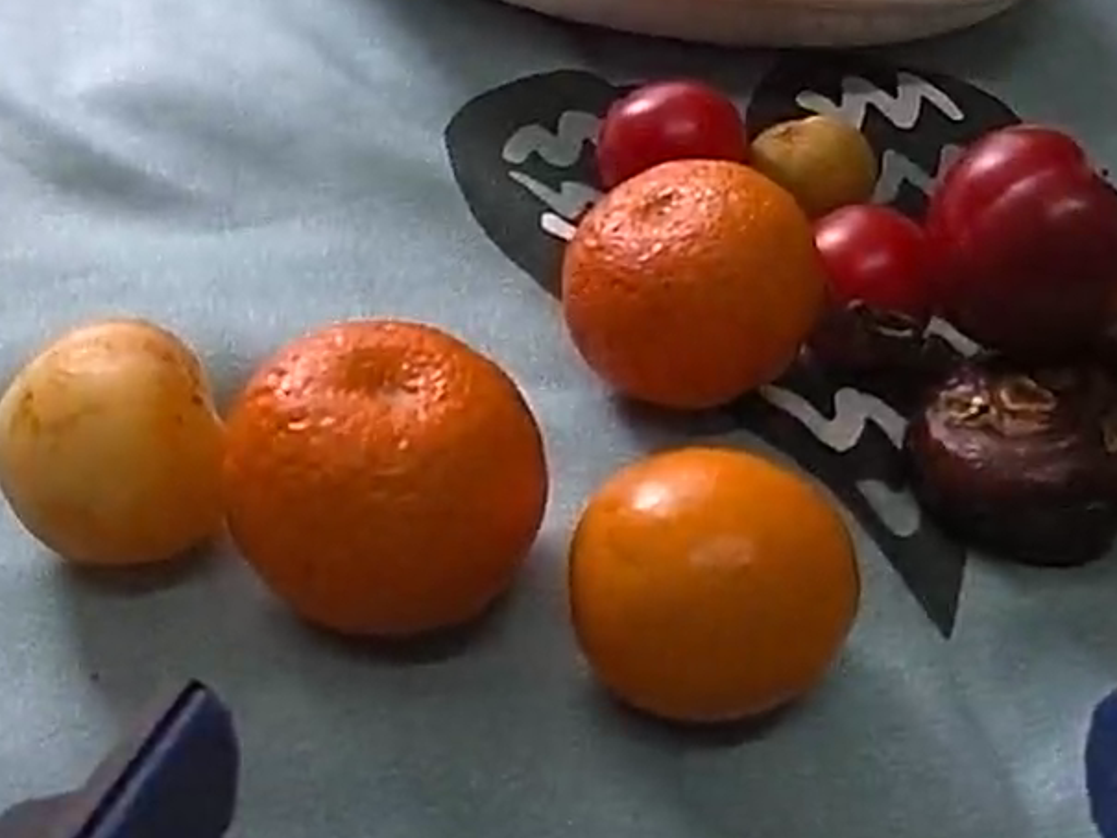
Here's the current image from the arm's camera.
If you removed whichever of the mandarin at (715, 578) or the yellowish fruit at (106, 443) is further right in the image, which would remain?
the yellowish fruit
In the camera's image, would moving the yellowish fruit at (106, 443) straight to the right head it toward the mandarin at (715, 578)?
yes
